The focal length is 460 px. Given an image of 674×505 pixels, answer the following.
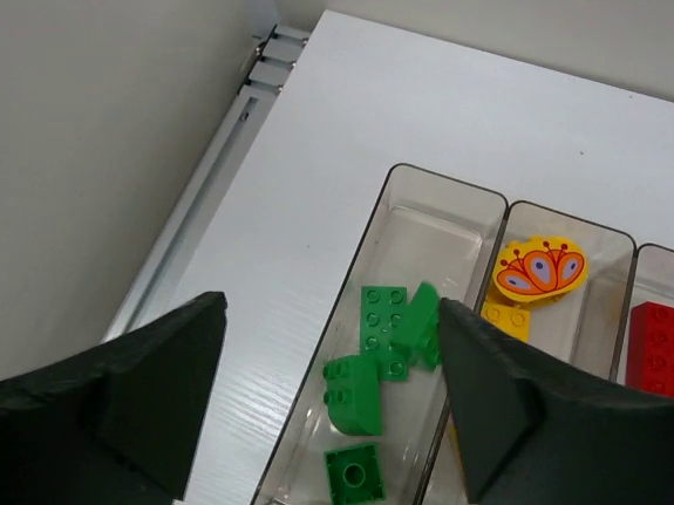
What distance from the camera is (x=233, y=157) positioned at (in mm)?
397

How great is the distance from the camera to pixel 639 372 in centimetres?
28.1

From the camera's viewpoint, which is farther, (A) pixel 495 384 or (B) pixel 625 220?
(B) pixel 625 220

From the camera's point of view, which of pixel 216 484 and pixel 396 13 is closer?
pixel 216 484

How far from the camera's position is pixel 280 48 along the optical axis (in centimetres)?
44.1

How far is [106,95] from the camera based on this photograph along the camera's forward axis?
298 millimetres

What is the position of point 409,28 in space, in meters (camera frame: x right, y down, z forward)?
(0.066, -0.202, 0.414)

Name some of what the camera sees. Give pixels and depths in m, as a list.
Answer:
- studded rectangular brick [664,347]: 0.282 m
- green legos [376,347]: 0.302 m

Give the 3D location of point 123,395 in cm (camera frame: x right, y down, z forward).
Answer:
(-4.0, 2.7, 8.6)

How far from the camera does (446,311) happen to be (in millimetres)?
136

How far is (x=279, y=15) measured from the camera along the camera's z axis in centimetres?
45.4

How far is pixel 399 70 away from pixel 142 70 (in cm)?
20.7

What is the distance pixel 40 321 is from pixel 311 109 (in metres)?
0.254

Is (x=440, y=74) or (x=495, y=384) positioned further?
(x=440, y=74)

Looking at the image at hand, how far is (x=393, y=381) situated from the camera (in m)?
0.303

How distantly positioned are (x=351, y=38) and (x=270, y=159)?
14.3 centimetres

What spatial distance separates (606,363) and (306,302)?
0.191 metres

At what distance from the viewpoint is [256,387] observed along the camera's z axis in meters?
0.310
